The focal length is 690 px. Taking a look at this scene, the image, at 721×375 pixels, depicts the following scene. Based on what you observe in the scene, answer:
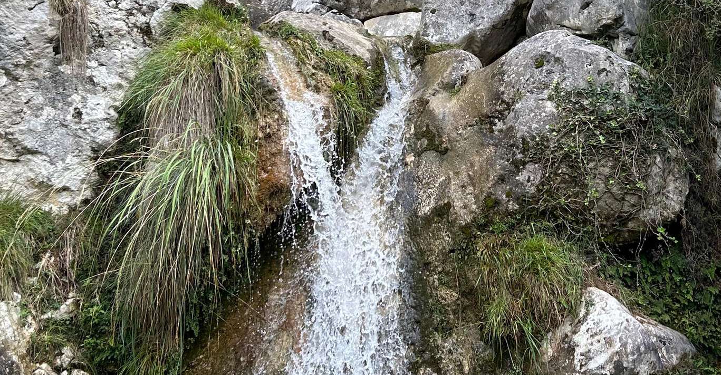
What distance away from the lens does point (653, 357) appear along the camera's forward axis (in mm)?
4420

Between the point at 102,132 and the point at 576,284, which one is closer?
the point at 576,284

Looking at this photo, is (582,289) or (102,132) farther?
(102,132)

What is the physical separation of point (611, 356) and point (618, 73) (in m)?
2.34

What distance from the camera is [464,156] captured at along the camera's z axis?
5.51 m

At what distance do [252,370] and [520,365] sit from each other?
189 centimetres

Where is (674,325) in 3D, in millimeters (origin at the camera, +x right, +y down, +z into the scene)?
(2332, 1029, 5027)

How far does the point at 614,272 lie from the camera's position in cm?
503

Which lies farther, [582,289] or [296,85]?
[296,85]

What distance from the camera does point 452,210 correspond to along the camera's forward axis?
5.36 metres

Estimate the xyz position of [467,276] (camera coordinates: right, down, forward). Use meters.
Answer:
(0.79, 0.65, 5.08)

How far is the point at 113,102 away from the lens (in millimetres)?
5958

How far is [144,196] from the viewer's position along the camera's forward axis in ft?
16.5

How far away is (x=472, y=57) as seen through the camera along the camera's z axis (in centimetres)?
628

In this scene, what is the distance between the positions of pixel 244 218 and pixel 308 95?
129 centimetres

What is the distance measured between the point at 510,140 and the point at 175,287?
2.70m

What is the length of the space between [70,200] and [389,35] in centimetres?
402

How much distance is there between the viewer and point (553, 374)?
4509 millimetres

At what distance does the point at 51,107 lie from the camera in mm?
5818

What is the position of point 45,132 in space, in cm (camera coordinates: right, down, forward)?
(-252, -45, 576)

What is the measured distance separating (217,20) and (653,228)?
413 centimetres
